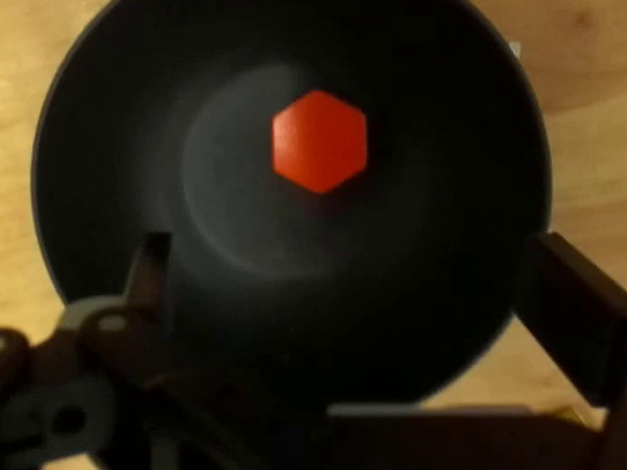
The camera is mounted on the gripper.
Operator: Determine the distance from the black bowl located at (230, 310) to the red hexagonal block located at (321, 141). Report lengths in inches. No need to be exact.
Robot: About 3 inches
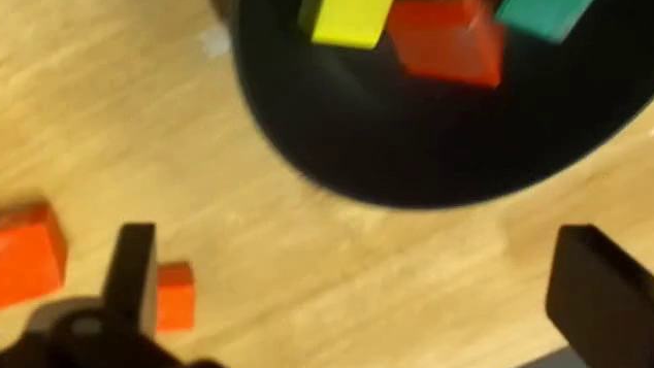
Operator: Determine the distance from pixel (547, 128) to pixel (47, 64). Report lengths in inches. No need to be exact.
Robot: About 8 inches
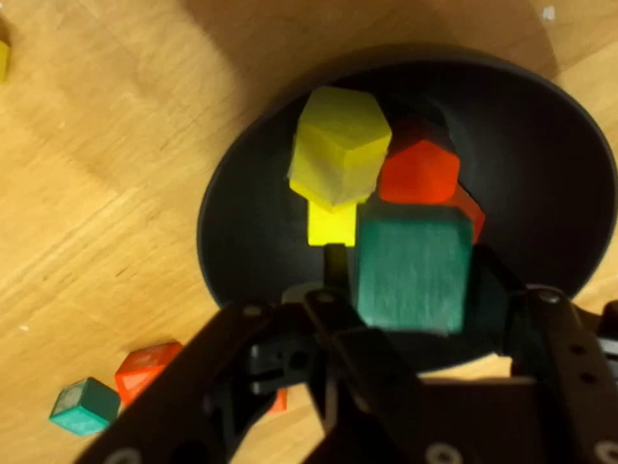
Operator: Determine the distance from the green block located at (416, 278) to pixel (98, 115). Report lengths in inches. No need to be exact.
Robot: About 7 inches
